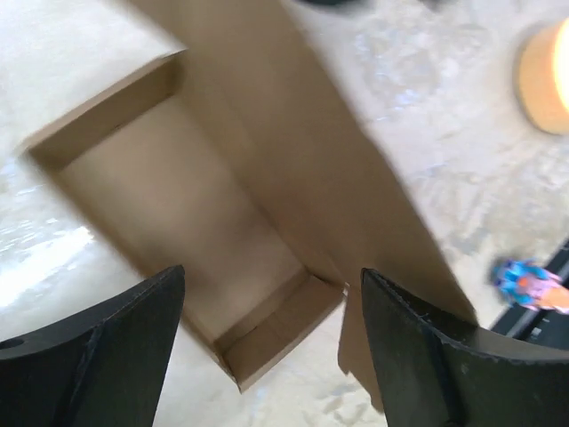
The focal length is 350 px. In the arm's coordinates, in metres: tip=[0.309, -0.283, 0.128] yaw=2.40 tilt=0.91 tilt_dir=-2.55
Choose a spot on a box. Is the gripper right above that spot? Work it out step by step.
Box: pixel (224, 162)
Going straight down, the gripper lands at: (232, 253)
Offset right in the picture ≈ -0.008 m
Offset up in the picture ≈ 0.066 m
Picture right, in the arm's axes = (cos(yaw), sin(yaw)) = (cos(2.40), sin(2.40)) = (-0.737, 0.675)
Picture up, in the arm's axes = (-sin(yaw), cos(yaw)) = (-0.675, -0.737)
Move = offset right × picture right + offset up × picture up = -0.008 × (-0.737, 0.675) + 0.066 × (-0.675, -0.737) = (-0.039, -0.054) m
New position = tip + move = (0.309, -0.283) + (-0.039, -0.054) = (0.270, -0.337) m
Distance to move = √((-0.039)² + (-0.054)²) = 0.067 m
Lined up (within 0.02 m)? 0.067 ≥ 0.02, so no
